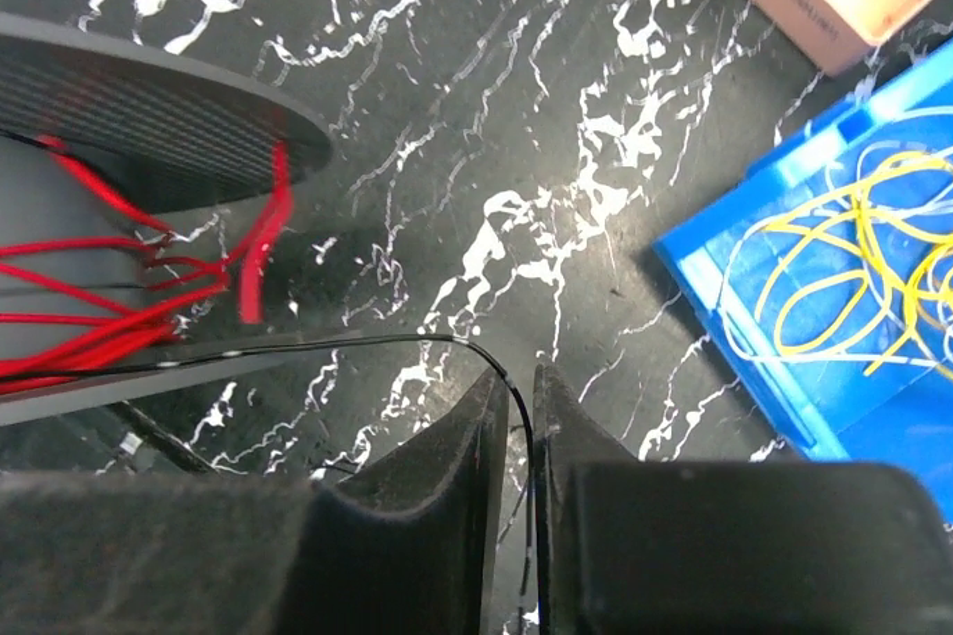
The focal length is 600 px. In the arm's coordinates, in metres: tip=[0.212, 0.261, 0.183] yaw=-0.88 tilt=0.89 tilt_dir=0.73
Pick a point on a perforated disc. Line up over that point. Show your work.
Perforated disc: at (135, 101)
Spot straight below the gripper: (546, 345)
Offset right in the picture ≈ -0.083 m
Offset up in the picture ≈ 0.063 m
Picture right, in the arm's axes = (cos(yaw), sin(yaw)) = (cos(-0.88), sin(-0.88)) = (0.637, -0.771)
Picture up, in the arm's axes = (-sin(yaw), cos(yaw)) = (0.771, 0.637)
Move = offset right · picture right + offset up · picture up = -0.083 · (0.637, -0.771) + 0.063 · (0.771, 0.637) = (-0.004, 0.104) m
New position = tip + move = (0.212, 0.261) + (-0.004, 0.104) = (0.208, 0.365) m
Distance to move = √((-0.004)² + 0.104²) = 0.104 m
Lined up to begin with (within 0.02 m)? 0.104 ≥ 0.02, so no
